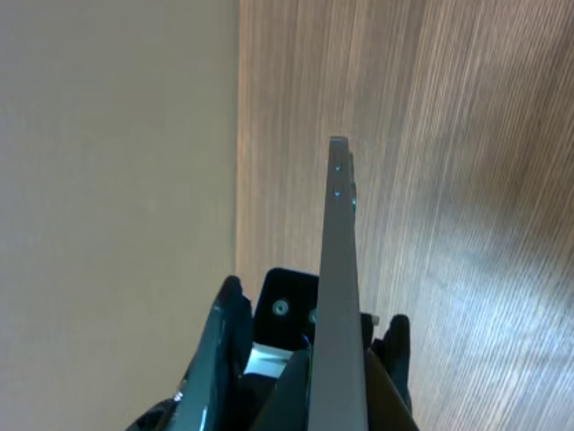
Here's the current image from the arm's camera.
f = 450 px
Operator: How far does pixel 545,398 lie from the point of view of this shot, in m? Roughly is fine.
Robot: 0.30m.
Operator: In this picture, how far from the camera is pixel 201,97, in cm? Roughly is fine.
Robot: 50cm.
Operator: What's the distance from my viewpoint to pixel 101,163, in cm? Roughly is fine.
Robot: 46cm.
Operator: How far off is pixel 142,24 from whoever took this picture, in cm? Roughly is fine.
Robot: 43cm.
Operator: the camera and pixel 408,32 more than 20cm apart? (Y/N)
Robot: Y.
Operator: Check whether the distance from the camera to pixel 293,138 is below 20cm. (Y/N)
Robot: N.
